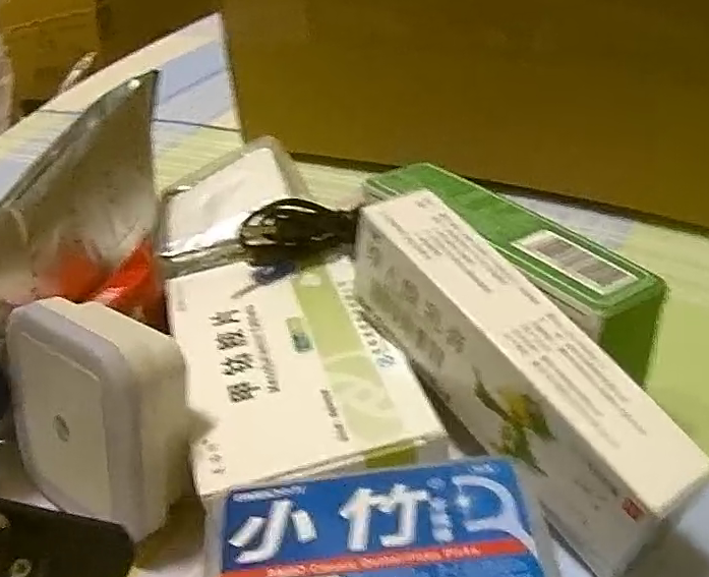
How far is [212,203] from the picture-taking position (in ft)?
1.07

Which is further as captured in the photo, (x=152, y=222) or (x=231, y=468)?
(x=152, y=222)

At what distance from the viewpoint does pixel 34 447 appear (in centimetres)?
22.5

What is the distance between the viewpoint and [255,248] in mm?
283

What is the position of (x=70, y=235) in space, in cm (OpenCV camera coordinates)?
(-10.3, -2.2, 26.5)

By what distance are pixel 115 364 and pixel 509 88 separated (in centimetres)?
23.3

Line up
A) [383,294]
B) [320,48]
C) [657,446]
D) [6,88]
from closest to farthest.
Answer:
[657,446] → [383,294] → [320,48] → [6,88]

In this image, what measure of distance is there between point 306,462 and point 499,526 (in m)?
0.06

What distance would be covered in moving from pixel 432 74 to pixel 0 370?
0.781 ft

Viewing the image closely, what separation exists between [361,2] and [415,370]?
20.7 cm

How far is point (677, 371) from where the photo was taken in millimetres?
255

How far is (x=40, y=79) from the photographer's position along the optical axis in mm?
1282

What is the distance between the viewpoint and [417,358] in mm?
232

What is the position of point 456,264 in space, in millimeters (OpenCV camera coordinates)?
(29, -7, 216)

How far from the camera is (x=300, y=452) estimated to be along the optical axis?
0.675ft

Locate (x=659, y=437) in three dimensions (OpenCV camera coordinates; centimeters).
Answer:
(7.5, 3.5, 17.5)

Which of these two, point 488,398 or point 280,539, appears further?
point 488,398

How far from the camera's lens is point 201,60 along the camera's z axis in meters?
0.62

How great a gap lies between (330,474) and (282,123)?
269mm

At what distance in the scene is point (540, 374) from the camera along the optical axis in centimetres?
18.7

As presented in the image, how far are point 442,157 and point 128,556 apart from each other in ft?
0.88

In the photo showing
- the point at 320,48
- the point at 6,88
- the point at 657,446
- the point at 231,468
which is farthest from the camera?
the point at 6,88

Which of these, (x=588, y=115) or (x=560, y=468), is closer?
(x=560, y=468)
